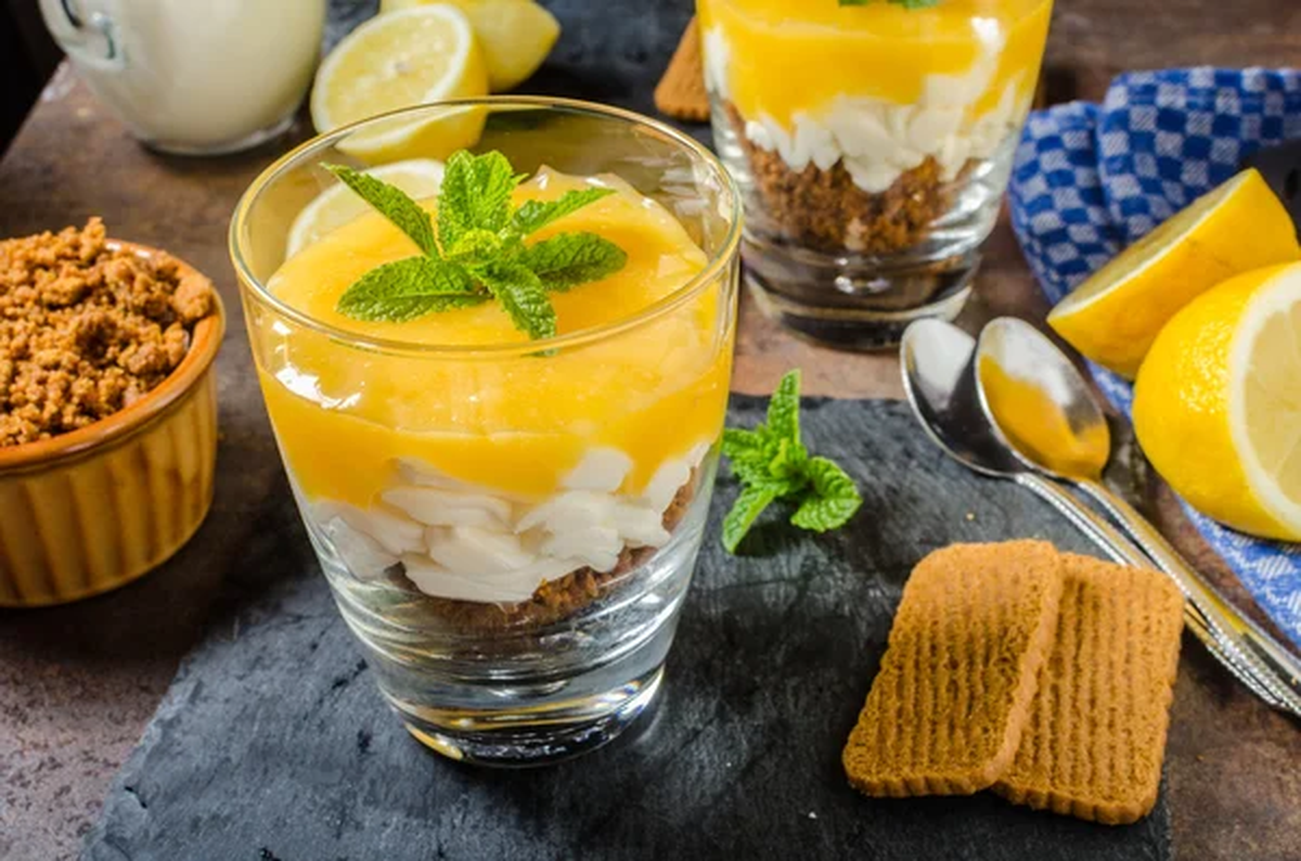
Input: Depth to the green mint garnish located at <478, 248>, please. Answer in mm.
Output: Roughly 333 mm
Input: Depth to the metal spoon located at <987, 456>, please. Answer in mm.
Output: Roughly 438 mm
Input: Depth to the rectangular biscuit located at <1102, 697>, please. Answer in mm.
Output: Roughly 372 mm
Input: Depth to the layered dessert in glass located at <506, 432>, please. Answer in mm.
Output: Roughly 311 mm
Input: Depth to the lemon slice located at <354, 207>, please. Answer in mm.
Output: Roughly 361 mm
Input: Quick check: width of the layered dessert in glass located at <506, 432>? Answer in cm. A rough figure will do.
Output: Roughly 7 cm
